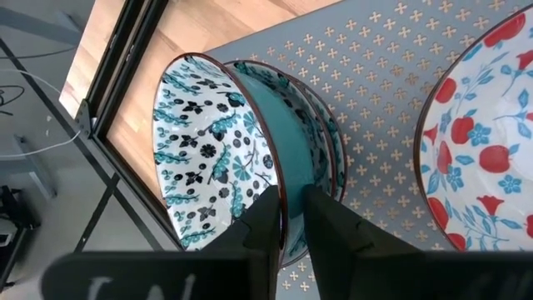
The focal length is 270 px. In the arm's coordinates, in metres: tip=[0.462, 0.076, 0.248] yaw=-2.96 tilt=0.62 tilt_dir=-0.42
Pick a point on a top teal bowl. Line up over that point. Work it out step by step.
Top teal bowl: at (211, 142)
Spot straight below the gripper: (354, 177)
Gap right in the image ≈ -0.080 m
Gap up in the image ≈ 0.025 m
Image right, in the arm's axes = (cos(yaw), sin(yaw)) = (cos(-2.96), sin(-2.96)) = (-0.984, -0.181)
Image up, in the arm's axes = (-sin(yaw), cos(yaw)) = (0.181, -0.984)
Move = gap right × image right + gap up × image up = -0.080 × (-0.984, -0.181) + 0.025 × (0.181, -0.984) = (0.083, -0.010) m
New position = tip + move = (0.462, 0.076) + (0.083, -0.010) = (0.545, 0.066) m
Distance to move = √(0.083² + (-0.010)²) = 0.084 m
Lined up to begin with (within 0.02 m)? 0.084 ≥ 0.02, so no
